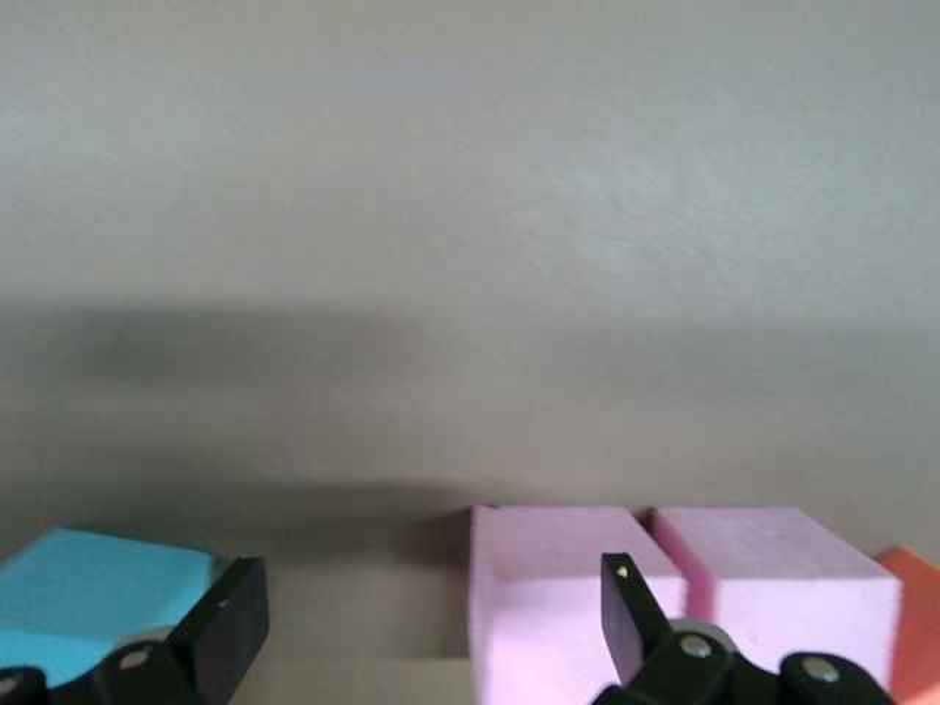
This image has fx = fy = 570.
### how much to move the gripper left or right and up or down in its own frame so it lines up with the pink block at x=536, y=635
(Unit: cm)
right: 3.2cm, down: 3.4cm

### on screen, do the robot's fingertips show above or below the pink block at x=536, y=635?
above

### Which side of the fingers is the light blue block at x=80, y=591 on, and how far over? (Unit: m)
left: 0.120m

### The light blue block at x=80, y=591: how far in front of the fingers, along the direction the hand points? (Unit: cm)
about 2.3cm

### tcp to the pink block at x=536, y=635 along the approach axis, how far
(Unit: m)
about 0.016m

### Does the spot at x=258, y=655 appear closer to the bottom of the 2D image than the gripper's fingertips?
yes

